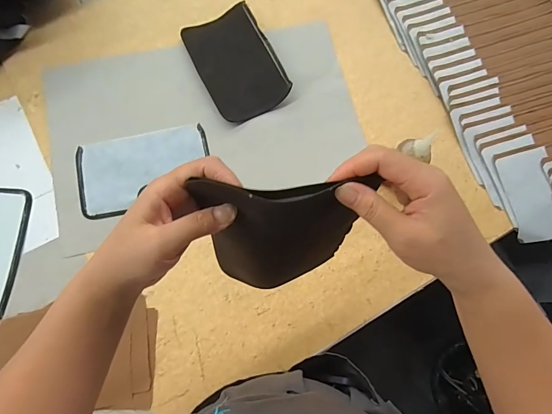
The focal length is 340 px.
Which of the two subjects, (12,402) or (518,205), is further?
(518,205)

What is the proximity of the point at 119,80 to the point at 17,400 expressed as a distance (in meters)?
0.54

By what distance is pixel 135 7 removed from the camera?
66.2 centimetres

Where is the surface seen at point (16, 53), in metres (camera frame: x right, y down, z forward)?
(-0.460, -0.273, 0.623)

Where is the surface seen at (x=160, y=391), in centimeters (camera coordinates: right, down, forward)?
(-17.1, 27.4, 50.7)

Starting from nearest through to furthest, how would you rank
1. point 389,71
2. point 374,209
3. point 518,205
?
point 374,209 < point 518,205 < point 389,71

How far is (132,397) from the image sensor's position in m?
0.50

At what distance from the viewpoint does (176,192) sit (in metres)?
0.24

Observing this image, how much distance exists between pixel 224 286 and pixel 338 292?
7.32 inches

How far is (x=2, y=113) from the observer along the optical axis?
606 millimetres

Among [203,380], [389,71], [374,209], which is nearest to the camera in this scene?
[374,209]

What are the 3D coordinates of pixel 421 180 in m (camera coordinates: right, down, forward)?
(0.091, -0.017, 0.210)

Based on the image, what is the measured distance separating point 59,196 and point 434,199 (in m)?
0.60

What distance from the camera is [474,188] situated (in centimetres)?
59.5

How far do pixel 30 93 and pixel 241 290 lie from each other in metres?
0.51

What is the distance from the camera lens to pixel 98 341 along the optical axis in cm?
25.9

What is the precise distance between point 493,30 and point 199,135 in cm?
60.8

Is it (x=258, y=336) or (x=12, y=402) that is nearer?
(x=12, y=402)

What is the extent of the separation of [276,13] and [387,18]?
0.22m

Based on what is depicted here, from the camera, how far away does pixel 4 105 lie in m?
0.61

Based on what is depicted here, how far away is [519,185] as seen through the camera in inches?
22.98

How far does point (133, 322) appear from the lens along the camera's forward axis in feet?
1.74

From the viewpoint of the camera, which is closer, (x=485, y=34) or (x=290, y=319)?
(x=290, y=319)
